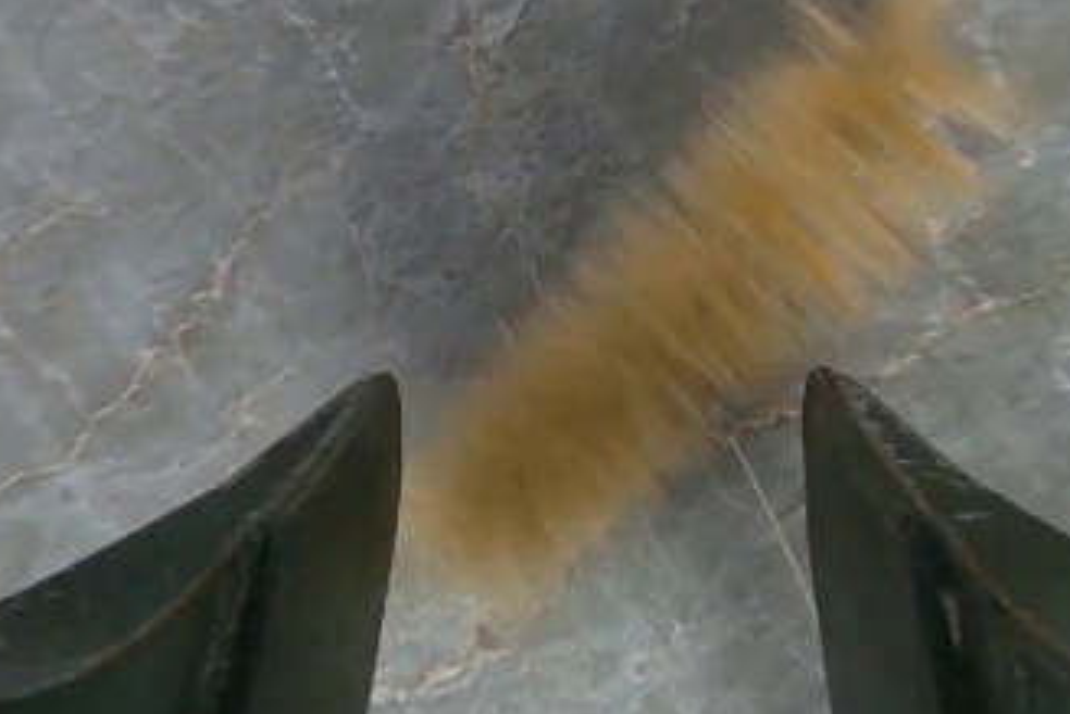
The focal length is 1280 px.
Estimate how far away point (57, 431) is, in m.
0.173
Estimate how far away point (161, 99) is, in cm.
15.6
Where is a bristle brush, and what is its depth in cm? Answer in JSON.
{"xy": [787, 210], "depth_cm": 15.2}
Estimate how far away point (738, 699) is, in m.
0.174
